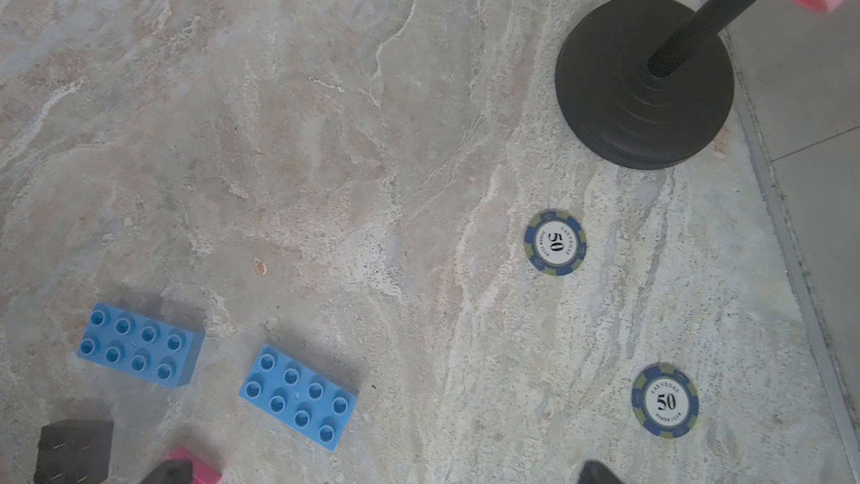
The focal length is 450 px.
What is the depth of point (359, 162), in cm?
30.7
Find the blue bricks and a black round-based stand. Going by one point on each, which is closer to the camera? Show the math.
Blue bricks: at (299, 397), depth ~ 26.2 cm
Black round-based stand: at (644, 78), depth ~ 29.3 cm
Depths: 26.2 < 29.3
Closer to the camera: blue bricks
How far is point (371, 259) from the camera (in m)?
0.295
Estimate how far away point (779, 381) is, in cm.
28.2
